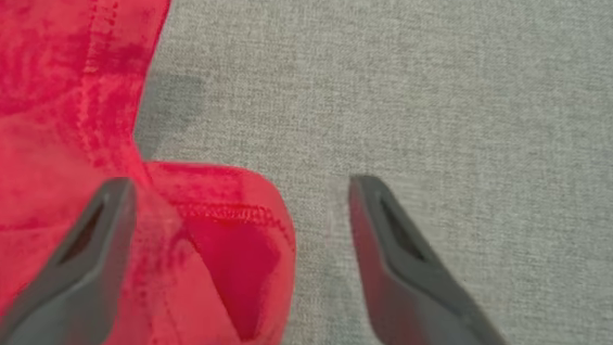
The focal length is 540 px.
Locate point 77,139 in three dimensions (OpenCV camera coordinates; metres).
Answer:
(-0.056, -0.008, 0.125)

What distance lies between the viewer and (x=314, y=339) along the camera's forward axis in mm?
171

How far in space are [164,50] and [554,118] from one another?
14.4cm

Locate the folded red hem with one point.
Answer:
(221, 247)

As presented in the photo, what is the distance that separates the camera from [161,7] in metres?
0.128

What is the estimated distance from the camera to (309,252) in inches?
6.99

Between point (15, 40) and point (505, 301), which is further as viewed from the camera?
point (505, 301)

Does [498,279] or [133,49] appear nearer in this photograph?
[133,49]

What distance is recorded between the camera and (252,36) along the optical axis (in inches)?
7.82

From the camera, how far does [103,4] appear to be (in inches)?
4.82

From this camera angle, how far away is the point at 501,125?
0.204 metres

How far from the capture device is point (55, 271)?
0.260ft

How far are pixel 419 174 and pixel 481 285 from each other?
4.1 centimetres

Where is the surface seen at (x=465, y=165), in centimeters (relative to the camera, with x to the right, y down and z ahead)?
(5.4, -0.3, 19.7)

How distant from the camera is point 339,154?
0.190 meters

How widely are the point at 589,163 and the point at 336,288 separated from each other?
10.2 cm

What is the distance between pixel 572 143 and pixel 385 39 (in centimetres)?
7.5

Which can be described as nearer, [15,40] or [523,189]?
[15,40]
